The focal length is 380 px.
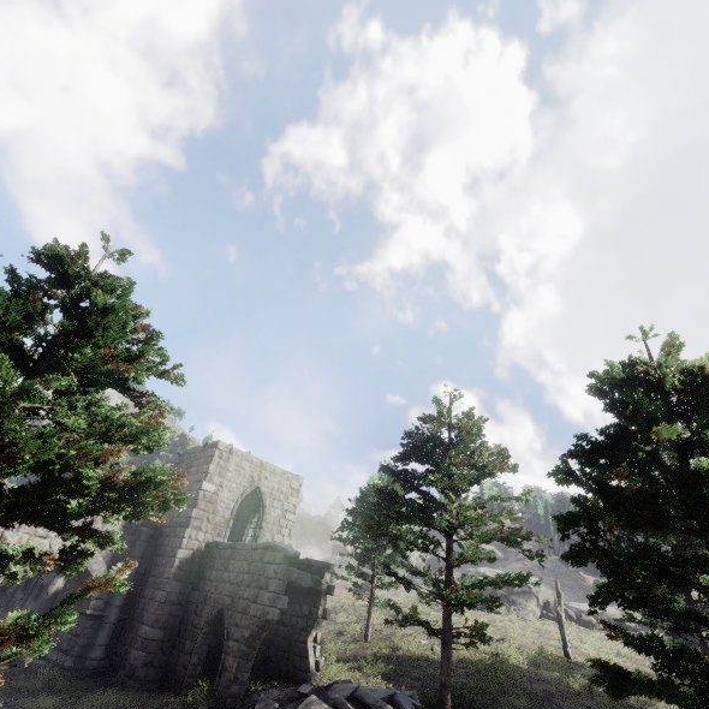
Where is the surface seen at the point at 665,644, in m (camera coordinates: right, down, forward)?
(4.85, 4.55, 6.02)

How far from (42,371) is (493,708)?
16.7 meters

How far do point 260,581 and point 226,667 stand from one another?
274 centimetres

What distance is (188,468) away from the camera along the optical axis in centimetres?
2026

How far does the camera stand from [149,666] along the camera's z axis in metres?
14.7

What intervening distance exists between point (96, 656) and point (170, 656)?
3014 millimetres

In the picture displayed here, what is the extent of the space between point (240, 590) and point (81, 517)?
9.46 m

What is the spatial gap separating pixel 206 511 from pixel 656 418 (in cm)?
1774

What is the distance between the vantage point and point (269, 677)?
14999 mm

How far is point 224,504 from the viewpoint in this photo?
1880 cm

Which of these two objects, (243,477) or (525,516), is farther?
(525,516)

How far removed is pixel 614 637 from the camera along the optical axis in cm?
763

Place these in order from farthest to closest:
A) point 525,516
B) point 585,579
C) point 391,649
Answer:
point 525,516 > point 585,579 > point 391,649

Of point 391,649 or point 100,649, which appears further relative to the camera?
point 391,649

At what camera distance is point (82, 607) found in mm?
16048

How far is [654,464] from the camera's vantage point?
255 inches

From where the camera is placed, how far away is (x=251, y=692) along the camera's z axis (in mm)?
13657

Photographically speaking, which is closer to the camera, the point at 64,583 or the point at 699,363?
the point at 699,363

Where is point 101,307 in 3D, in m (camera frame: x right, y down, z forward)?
(-4.07, -0.75, 6.14)

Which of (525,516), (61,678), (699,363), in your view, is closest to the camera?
(699,363)

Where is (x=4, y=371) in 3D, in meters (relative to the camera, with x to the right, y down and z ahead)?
(-4.19, 0.22, 4.55)

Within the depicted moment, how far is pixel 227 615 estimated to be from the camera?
46.9 feet

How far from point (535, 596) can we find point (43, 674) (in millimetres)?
41344
